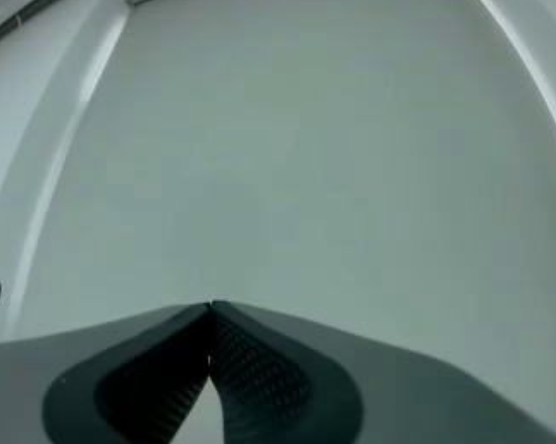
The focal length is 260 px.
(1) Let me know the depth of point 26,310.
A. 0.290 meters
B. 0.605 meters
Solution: B
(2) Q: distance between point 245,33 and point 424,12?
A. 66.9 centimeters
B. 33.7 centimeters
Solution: A
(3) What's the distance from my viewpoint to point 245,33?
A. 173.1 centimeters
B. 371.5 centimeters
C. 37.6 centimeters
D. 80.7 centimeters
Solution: D
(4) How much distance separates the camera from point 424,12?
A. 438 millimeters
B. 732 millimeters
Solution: B
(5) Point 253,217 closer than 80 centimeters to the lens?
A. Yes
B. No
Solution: A
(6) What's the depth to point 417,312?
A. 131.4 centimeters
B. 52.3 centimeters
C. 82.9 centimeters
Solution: B
